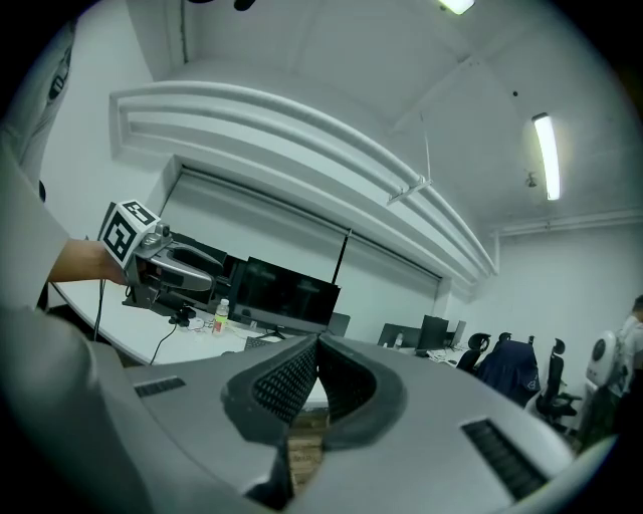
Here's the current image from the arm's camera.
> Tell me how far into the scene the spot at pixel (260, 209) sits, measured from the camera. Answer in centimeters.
~124.0 centimeters
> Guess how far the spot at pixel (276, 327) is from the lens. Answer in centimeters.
~95.4 centimeters
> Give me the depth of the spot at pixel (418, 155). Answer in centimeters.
~153.4 centimeters
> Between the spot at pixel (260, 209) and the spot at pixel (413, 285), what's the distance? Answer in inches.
~78.5 inches
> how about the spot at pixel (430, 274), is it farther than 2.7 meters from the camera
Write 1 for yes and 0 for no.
0
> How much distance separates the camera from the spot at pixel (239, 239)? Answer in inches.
~46.3 inches
